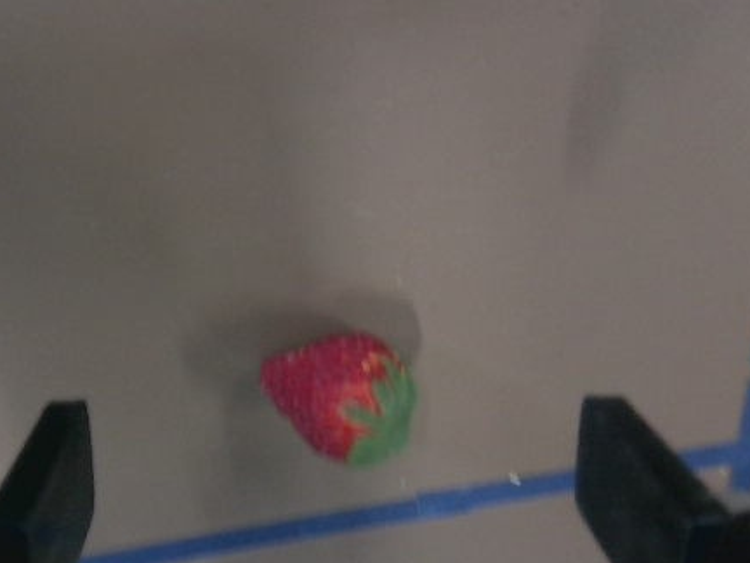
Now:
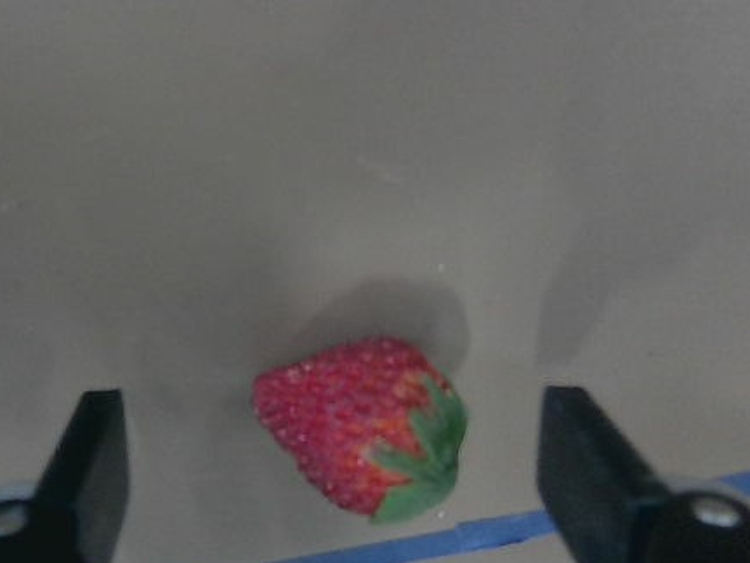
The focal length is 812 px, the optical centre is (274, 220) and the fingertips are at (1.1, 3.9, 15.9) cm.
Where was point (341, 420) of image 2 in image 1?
[324, 389]
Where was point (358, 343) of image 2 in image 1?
[337, 334]
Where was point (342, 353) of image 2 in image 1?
[326, 341]
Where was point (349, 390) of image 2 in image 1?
[330, 367]
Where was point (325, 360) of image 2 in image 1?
[313, 347]
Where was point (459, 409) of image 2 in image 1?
[410, 382]
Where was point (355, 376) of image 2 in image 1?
[334, 357]
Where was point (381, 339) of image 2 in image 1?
[353, 331]
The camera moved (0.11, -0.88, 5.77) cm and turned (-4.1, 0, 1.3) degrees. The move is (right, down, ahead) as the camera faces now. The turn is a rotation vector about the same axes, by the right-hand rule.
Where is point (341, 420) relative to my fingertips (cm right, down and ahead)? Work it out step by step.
Match in image 1: (324, 389)
Lens distortion: small
Corrected for the turn = (324, 389) rotated by (4.1, 0, -1.3) degrees = (327, 328)
Disparity in y = 328 - 420 = -92 px
Pixels from centre = 328 - 220 = 108 px
Depth = (focal length * move down - pixels from centre * move ahead) / disparity = (812 * (-0.88) - 108 * 5.77) / (-92) = (-714.56 - 623.16) / (-92) = -1337.72 / (-92) = 14.5 cm
Right of the camera = (x - centre x) * depth / focal length = (341 - 274) * 14.5 / 812 = 1.2 cm
Down from the camera = (y - centre y) * depth / focal length = (420 - 220) * 14.5 / 812 = 3.6 cm
Offset = (right, down, depth) - fingertips = (1.2, 3.6, 14.5) - (1.1, 3.9, 15.9) = (0.1, -0.3, -1.4) cm
Between the fingers? yes
